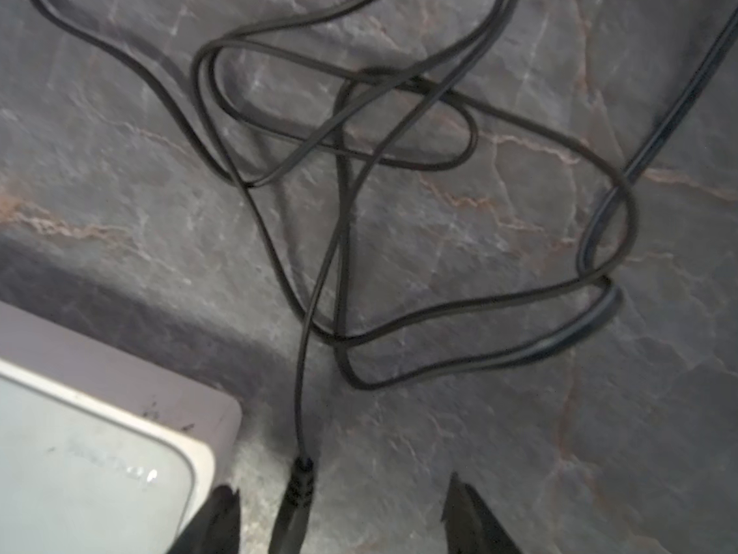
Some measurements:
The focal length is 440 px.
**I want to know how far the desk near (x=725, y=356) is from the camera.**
approx. 113 millimeters

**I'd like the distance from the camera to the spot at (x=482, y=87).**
approx. 102 millimeters

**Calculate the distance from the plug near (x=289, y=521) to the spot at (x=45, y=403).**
approx. 62 millimeters

